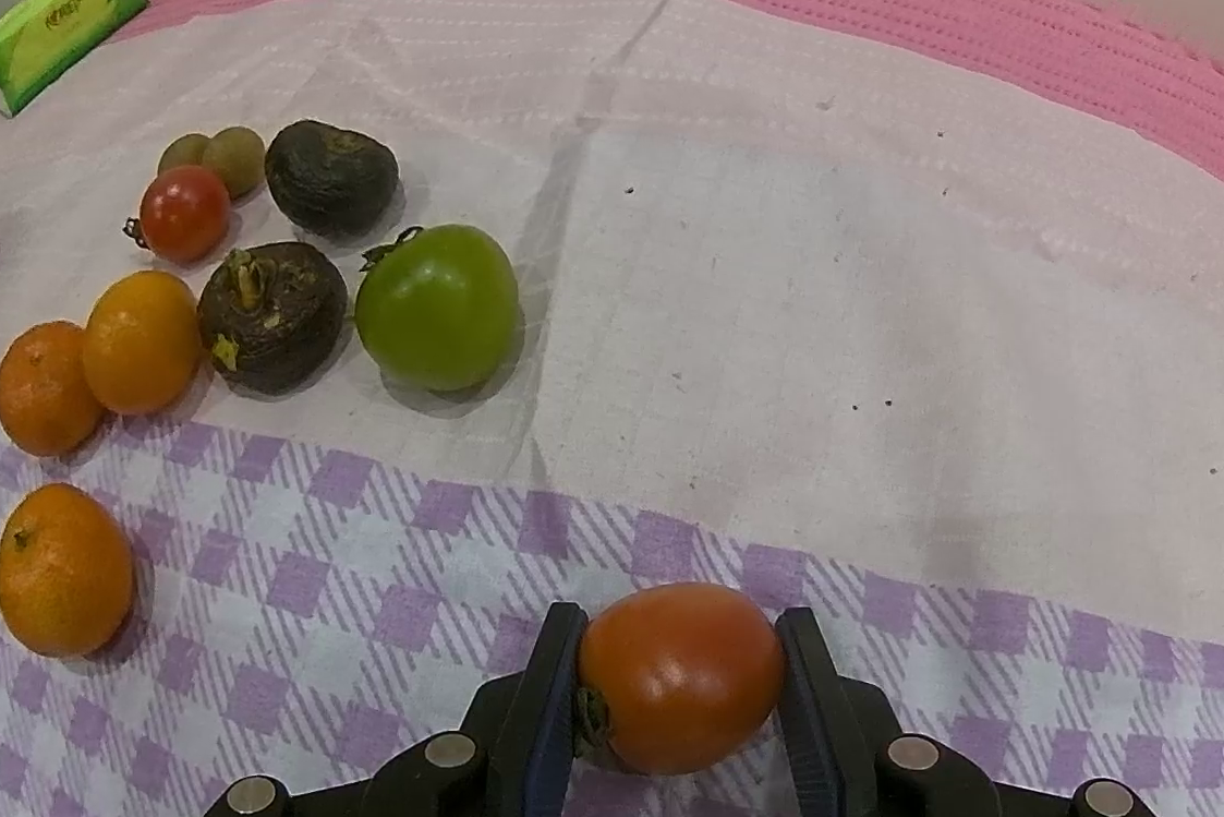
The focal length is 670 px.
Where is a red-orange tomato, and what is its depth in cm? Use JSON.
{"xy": [683, 664], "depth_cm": 9.8}
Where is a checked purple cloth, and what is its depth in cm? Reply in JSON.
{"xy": [332, 600], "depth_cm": 12.5}
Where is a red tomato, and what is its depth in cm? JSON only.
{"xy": [186, 206], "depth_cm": 15.2}
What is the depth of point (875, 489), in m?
0.14
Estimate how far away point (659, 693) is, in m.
0.10
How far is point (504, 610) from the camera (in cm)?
12.7
